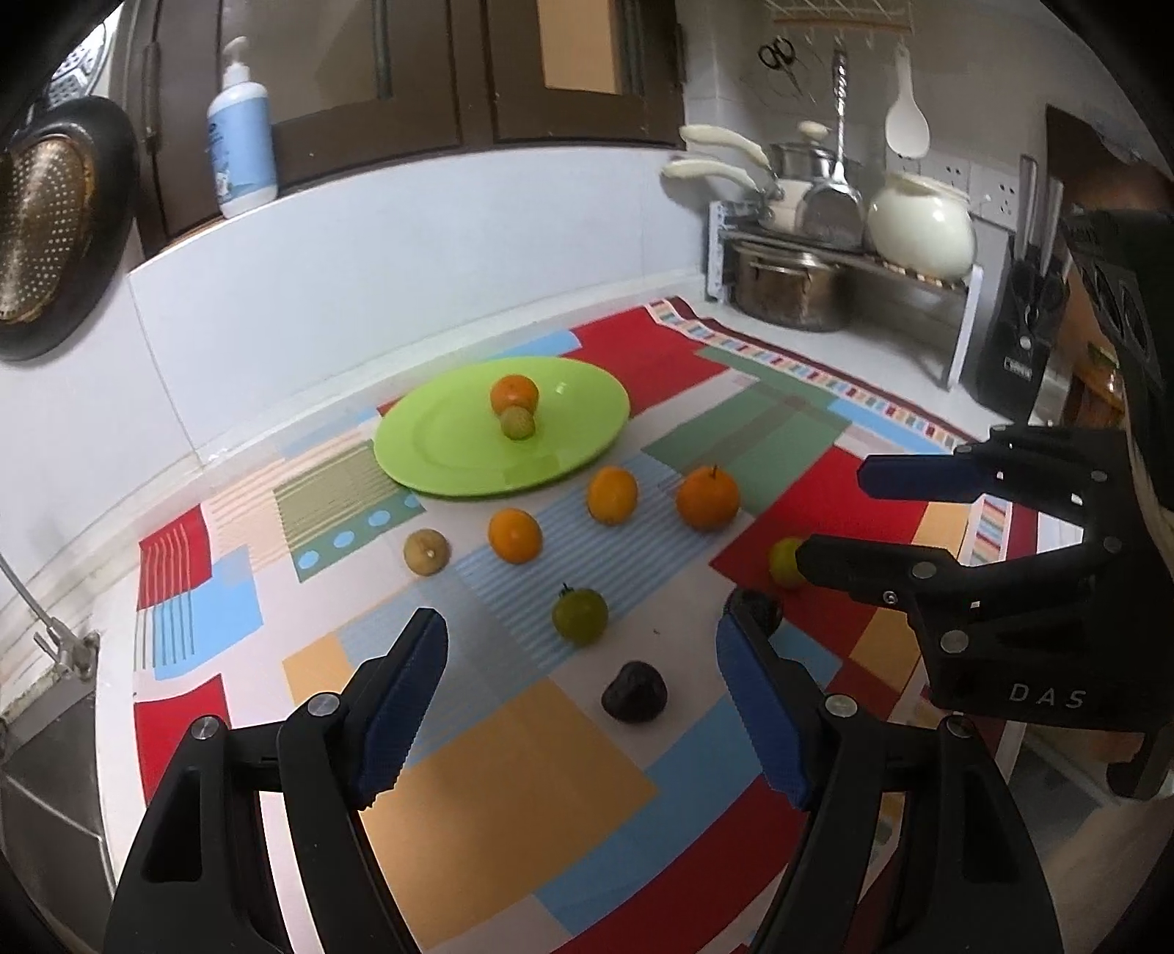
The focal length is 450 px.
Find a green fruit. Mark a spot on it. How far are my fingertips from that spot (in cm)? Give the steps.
Where the fingertips would meet: pixel (581, 615), depth ≈ 13.1 cm
Green fruit: pixel (579, 615), depth ≈ 21.3 cm
Forward = object depth − fingertip depth = 21.3 − 13.1 = 8.2 cm
Right of the fingertips ≈ -0.1 cm
Down from the fingertips ≈ 2.2 cm
Distance = √(forward² + right² + down²) = √(8.2² + (-0.1)² + 2.2²) = 8.5 cm
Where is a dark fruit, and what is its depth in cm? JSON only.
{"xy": [634, 692], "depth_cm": 17.7}
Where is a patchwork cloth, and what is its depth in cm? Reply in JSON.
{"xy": [507, 778], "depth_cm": 17.0}
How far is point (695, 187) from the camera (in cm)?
54.1
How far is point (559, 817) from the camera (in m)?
0.155
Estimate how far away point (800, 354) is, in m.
0.488
